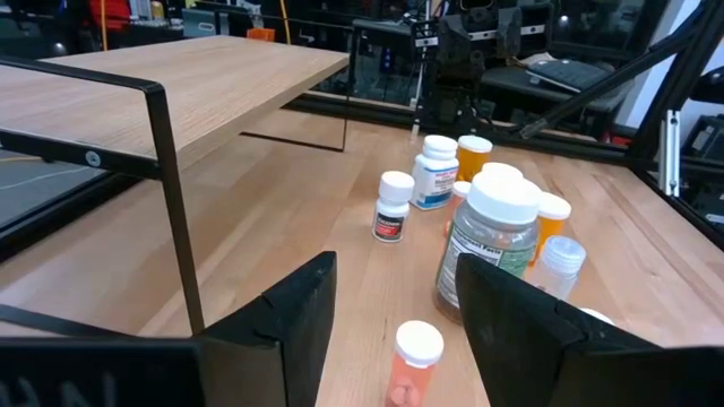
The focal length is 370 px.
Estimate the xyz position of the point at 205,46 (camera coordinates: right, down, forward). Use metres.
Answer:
(-0.189, -0.190, 0.429)

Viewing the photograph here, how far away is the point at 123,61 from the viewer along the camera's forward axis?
1.037ft

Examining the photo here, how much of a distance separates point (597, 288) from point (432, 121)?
1.389 ft

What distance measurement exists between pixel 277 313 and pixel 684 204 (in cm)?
68.9

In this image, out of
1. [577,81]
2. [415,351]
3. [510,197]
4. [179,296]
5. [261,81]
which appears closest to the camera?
[415,351]

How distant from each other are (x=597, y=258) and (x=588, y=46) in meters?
3.138

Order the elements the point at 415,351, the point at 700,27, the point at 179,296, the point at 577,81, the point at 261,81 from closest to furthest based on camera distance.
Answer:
the point at 415,351 → the point at 179,296 → the point at 261,81 → the point at 700,27 → the point at 577,81

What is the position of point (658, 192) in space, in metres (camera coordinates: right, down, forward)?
(0.478, -0.024, 0.590)

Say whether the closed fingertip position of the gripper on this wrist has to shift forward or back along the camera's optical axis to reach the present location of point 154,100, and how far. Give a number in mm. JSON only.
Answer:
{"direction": "forward", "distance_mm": 45}

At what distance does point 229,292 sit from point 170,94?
0.155 meters

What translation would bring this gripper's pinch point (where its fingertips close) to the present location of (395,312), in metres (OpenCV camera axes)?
(0.015, 0.067, 0.190)

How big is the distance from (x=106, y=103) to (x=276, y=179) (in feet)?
0.835

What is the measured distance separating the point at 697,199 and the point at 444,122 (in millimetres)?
475

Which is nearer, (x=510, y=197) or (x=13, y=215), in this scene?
(x=510, y=197)

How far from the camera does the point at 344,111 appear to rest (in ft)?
2.359

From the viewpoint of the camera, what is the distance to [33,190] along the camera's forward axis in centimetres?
35.9

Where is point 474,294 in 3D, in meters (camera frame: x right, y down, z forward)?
(0.027, 0.021, 0.090)

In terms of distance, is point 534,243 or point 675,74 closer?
point 534,243

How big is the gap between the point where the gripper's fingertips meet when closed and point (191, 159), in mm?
134

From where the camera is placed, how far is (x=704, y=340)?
31.2cm

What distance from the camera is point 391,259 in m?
0.357

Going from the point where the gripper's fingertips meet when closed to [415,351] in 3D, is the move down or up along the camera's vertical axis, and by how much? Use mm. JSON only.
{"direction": "down", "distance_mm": 57}

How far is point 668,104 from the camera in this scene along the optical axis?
596 mm

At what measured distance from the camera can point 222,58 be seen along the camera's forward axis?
1.252 ft

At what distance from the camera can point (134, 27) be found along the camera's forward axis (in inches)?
74.43

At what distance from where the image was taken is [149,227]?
1.160 feet

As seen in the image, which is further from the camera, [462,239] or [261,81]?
[261,81]
